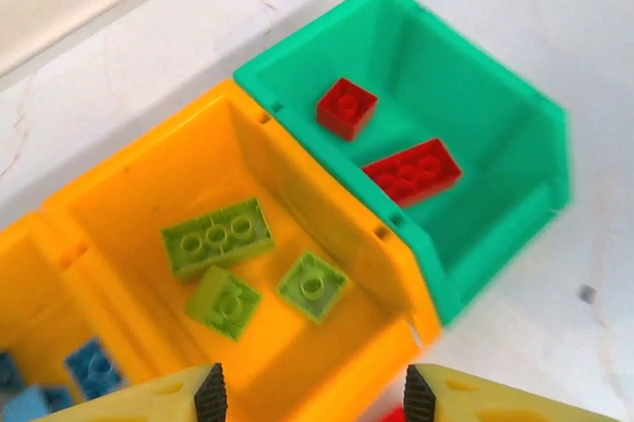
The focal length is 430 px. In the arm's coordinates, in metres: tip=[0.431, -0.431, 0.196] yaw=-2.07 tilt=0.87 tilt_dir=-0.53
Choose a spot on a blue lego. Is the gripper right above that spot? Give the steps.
Blue lego: pixel (36, 401)
Spot straight below the gripper: (308, 404)
Gap right in the picture ≈ -0.139 m
Gap up in the picture ≈ 0.003 m
Picture right, in the arm's axes = (cos(yaw), sin(yaw)) = (cos(-2.07), sin(-2.07)) = (-0.479, -0.878)
Picture up, in the arm's axes = (-sin(yaw), cos(yaw)) = (0.878, -0.479)
Move = gap right × picture right + gap up × picture up = -0.139 × (-0.479, -0.878) + 0.003 × (0.878, -0.479) = (0.069, 0.121) m
Target = tip + move = (0.431, -0.431) + (0.069, 0.121) = (0.500, -0.310) m
Distance to move = √(0.069² + 0.121²) = 0.139 m
Lined up (within 0.02 m)? 0.139 ≥ 0.02, so no
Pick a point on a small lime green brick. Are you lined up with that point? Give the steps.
Small lime green brick: pixel (224, 302)
Spot straight below the gripper: (308, 404)
Gap right in the picture ≈ -0.048 m
Gap up in the picture ≈ 0.057 m
Picture right, in the arm's axes = (cos(yaw), sin(yaw)) = (cos(-2.07), sin(-2.07)) = (-0.479, -0.878)
Picture up, in the arm's axes = (-sin(yaw), cos(yaw)) = (0.878, -0.479)
Move = gap right × picture right + gap up × picture up = -0.048 × (-0.479, -0.878) + 0.057 × (0.878, -0.479) = (0.073, 0.015) m
Target = tip + move = (0.431, -0.431) + (0.073, 0.015) = (0.504, -0.416) m
Distance to move = √(0.073² + 0.015²) = 0.075 m
Lined up (within 0.02 m)? 0.075 ≥ 0.02, so no
